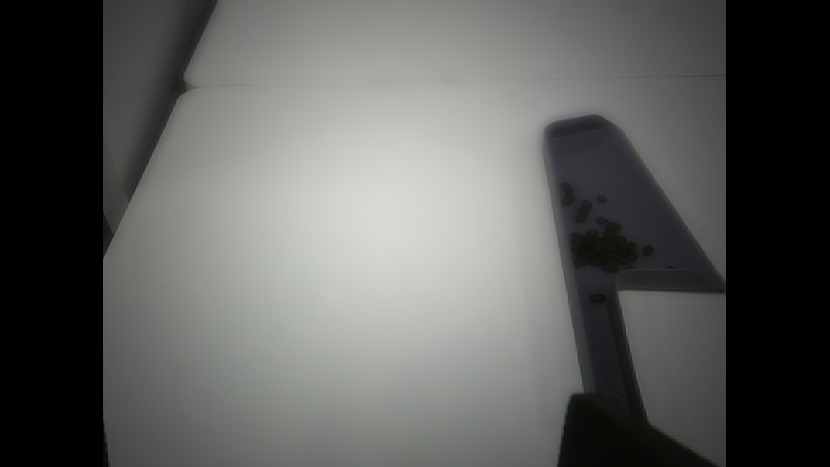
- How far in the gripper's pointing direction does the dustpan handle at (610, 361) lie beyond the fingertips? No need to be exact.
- approx. 0.28 m
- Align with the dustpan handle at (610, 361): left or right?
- right
